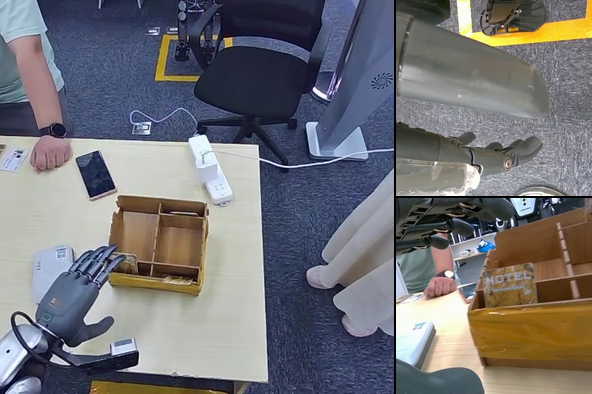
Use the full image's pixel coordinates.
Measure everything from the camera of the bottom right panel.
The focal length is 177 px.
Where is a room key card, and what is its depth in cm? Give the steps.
Location: (510, 283)
Edges: (483, 289), (535, 282)
Size in the image = √((535 - 483)² + (289 - 282)²) = 52 px
Physical size ≈ 5.3 cm
Depth = focal length · physical size / size in the image = 177 · 5.3 / 52 = 18.0 cm
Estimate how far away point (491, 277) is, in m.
0.19
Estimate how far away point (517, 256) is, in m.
0.28
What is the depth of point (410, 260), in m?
0.93
